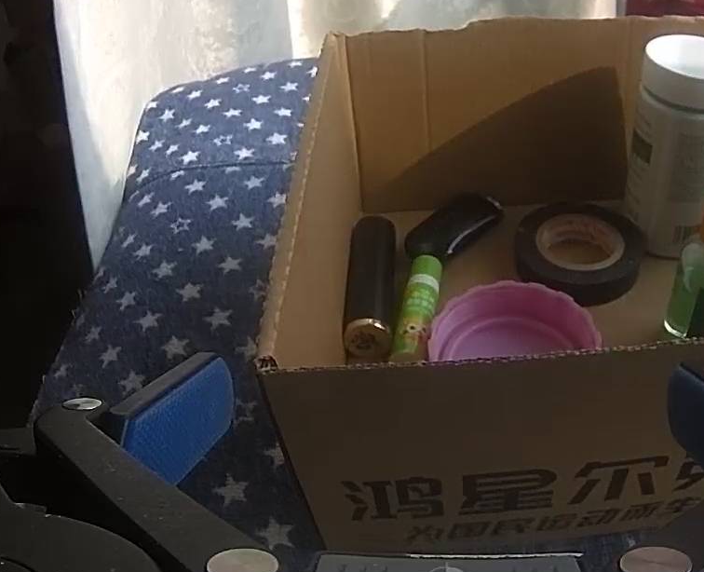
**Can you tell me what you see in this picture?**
An open cardboard box holding a few small household items sits on a dark blue fabric surface with white stars, with the gripper's blue-padded jaws in front.

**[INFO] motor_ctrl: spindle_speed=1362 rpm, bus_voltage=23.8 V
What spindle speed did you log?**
The logged spindle speed was 1362 rpm.

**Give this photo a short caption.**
Small items in a cardboard box

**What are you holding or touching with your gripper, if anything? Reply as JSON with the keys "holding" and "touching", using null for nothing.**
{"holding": null, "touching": null}

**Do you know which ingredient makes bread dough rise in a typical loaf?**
Yeast

**So how far away from us is the pink lid at (x=510, y=327) in this picture? No need to be exact. Answer in a sentence.**
From where the picture was taken, the pink lid at (x=510, y=327) is about 301 millimeters away.

**how far is it the black tape roll at (x=578, y=252) to the green stick at (x=417, y=304)
No need to be exact. Answer in a sentence.**
The direct distance between the black tape roll at (x=578, y=252) and the green stick at (x=417, y=304) works out to 88 millimeters.

**Which one is more in the foreground, the green stick at (x=417, y=304) or the open cardboard box at (x=541, y=453)? Answer in a sentence.**
In this photo, of the green stick at (x=417, y=304) and the open cardboard box at (x=541, y=453), the one closer to the camera is the open cardboard box.

